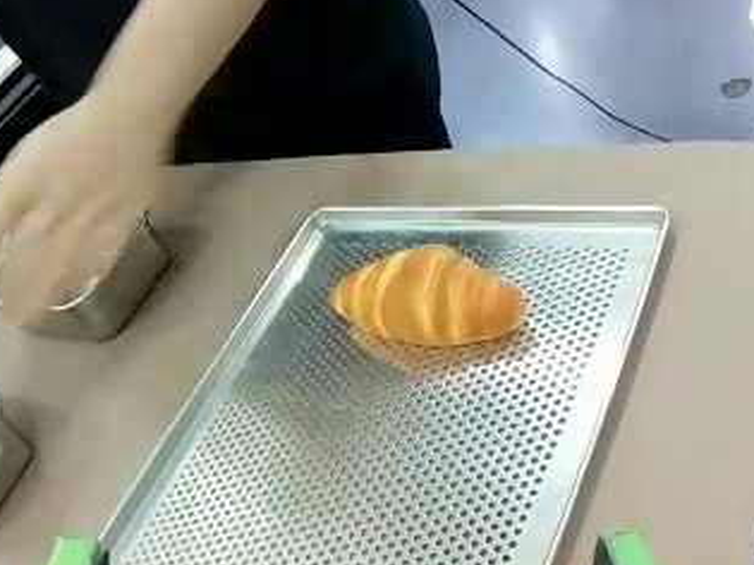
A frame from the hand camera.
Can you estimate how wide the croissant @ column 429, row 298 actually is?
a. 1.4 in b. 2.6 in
b. 2.6 in
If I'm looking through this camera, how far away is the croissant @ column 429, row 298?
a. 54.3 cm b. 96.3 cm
a. 54.3 cm
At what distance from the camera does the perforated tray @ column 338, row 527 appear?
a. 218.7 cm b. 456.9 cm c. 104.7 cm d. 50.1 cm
d. 50.1 cm
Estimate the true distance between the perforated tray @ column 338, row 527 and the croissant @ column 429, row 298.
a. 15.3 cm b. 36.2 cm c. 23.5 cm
a. 15.3 cm
